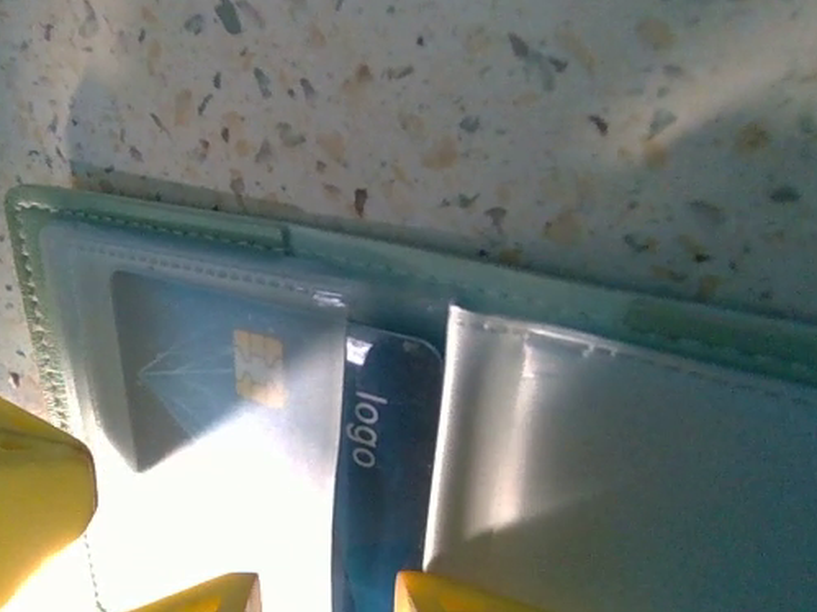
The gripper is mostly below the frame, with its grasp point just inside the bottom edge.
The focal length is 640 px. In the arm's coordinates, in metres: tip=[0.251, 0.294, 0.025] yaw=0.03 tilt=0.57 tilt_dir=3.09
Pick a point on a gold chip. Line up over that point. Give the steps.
Gold chip: pixel (259, 369)
Where the gripper would land: (352, 575)
Gap right in the image ~ -0.014 m
Gap up in the image ~ 0.032 m
Image right, in the arm's axes = (cos(yaw), sin(yaw)) = (cos(0.03), sin(0.03)) = (1.000, 0.030)
Image up, in the arm's axes = (-sin(yaw), cos(yaw)) = (-0.030, 1.000)
Move = gap right * image right + gap up * image up = -0.014 * (1.000, 0.030) + 0.032 * (-0.030, 1.000) = (-0.015, 0.032) m
Goal = tip + move = (0.251, 0.294) + (-0.015, 0.032) = (0.236, 0.326) m
Distance to move = sqrt((-0.015)**2 + 0.032**2) = 0.035 m
Already lined up (within 0.02 m)? 0.035 >= 0.02, so no
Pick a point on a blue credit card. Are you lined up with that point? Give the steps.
Blue credit card: pixel (385, 508)
Where the gripper would land: (352, 575)
Gap right in the image ~ 0.005 m
Gap up in the image ~ 0.016 m
Image right, in the arm's axes = (cos(yaw), sin(yaw)) = (cos(0.03), sin(0.03)) = (1.000, 0.030)
Image up, in the arm's axes = (-sin(yaw), cos(yaw)) = (-0.030, 1.000)
Move = gap right * image right + gap up * image up = 0.005 * (1.000, 0.030) + 0.016 * (-0.030, 1.000) = (0.005, 0.016) m
Goal = tip + move = (0.251, 0.294) + (0.005, 0.016) = (0.256, 0.310) m
Distance to move = sqrt(0.005**2 + 0.016**2) = 0.017 m
Lined up (within 0.02 m)? 0.017 < 0.02, so yes
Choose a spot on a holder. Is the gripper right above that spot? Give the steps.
Holder: pixel (284, 246)
Where the gripper would land: (352, 575)
Gap right in the image ~ -0.013 m
Gap up in the image ~ 0.049 m
Image right, in the arm's axes = (cos(yaw), sin(yaw)) = (cos(0.03), sin(0.03)) = (1.000, 0.030)
Image up, in the arm's axes = (-sin(yaw), cos(yaw)) = (-0.030, 1.000)
Move = gap right * image right + gap up * image up = -0.013 * (1.000, 0.030) + 0.049 * (-0.030, 1.000) = (-0.014, 0.049) m
Goal = tip + move = (0.251, 0.294) + (-0.014, 0.049) = (0.237, 0.343) m
Distance to move = sqrt((-0.014)**2 + 0.049**2) = 0.051 m
Lined up (within 0.02 m)? 0.051 >= 0.02, so no
